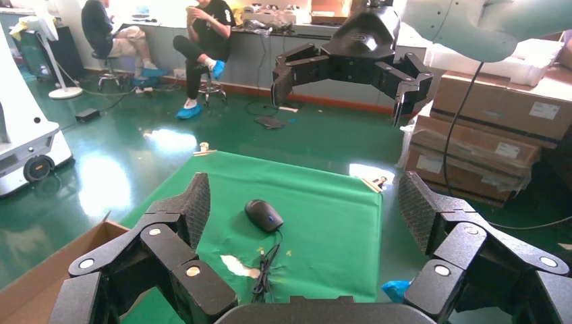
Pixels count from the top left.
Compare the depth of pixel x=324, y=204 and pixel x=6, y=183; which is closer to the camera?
Pixel x=324, y=204
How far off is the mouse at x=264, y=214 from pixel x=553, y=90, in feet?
6.0 feet
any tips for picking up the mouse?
Grip it gently across the sides of its body and keep the cable from snagging as you lift.
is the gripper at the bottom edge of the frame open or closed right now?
It's open, with the two fingers spread wide apart.
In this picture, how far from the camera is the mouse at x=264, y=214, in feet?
2.2 feet
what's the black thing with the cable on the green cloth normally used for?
Moving a computer's cursor and clicking.
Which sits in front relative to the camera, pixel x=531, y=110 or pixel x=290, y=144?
Pixel x=531, y=110
